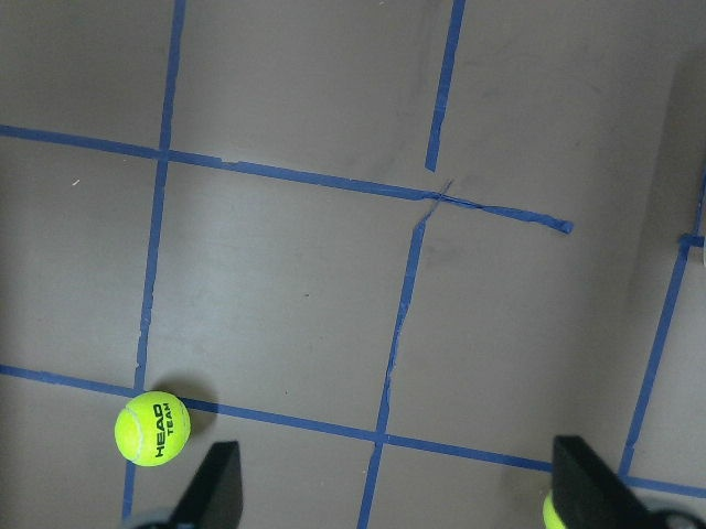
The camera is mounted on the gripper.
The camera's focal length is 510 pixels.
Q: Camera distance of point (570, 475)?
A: ~13.3 centimetres
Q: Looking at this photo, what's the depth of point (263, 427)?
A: ~50.5 centimetres
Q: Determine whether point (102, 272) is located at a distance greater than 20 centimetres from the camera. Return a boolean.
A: true
